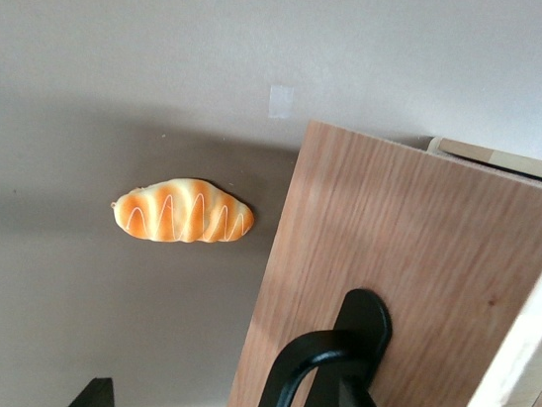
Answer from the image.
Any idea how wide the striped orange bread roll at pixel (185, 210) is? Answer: About 0.059 meters, judging by the image.
